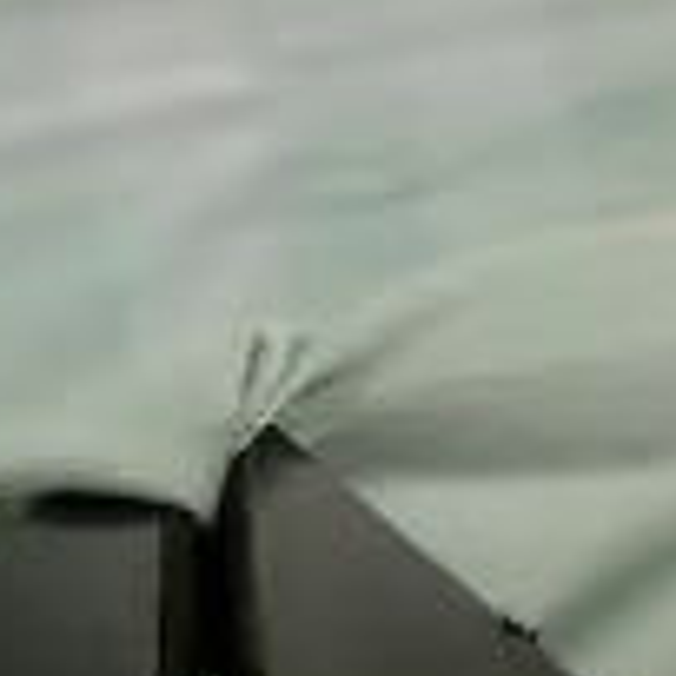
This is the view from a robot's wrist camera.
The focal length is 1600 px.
> How far off is point column 672, row 182 from whoever took this picture? Measure in centimeters.
39.9
> Which one is farther, camera-wise: point column 62, row 129 or point column 553, row 36?
point column 553, row 36
> How far into the scene is point column 407, row 175, counting from the camera? Measure in centimeters.
36.7
> Point column 553, row 36 to point column 632, row 169, how far? Measure in centimeters.
3.8
> I need to know: is point column 632, row 169 over 23 cm from the camera? True or false?
true
> Tell me the distance from the viewpoint to point column 202, row 281. Measure in centimeters.
34.5
